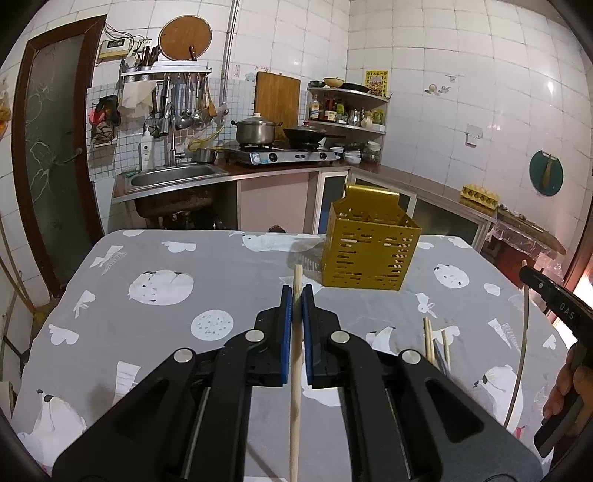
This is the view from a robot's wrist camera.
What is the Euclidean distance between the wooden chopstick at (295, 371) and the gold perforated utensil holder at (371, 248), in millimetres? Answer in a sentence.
It comes to 288 mm.
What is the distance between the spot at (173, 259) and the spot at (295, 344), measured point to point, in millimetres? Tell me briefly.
Best guess: 379 mm.
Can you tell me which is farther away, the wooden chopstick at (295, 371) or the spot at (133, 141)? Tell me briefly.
the spot at (133, 141)
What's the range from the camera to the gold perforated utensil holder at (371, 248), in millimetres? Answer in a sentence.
I'd estimate 359 mm.
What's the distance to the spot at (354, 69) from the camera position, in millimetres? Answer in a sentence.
It's roughly 1852 mm from the lens.
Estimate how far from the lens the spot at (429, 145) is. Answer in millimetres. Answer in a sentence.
I'd estimate 1596 mm.
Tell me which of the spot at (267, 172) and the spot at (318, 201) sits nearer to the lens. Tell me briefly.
Should be the spot at (267, 172).
